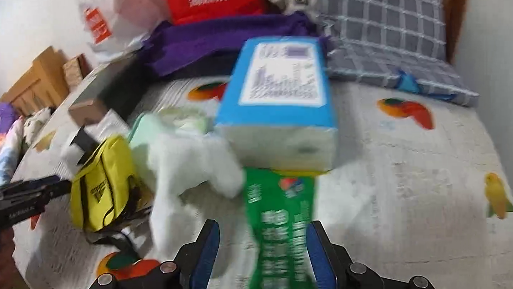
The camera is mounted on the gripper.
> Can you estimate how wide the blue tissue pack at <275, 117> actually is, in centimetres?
8.5 centimetres or so.
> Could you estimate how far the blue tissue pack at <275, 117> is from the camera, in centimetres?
It's about 15.2 centimetres away.
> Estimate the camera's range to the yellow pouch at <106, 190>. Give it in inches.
Looks like 6.2 inches.
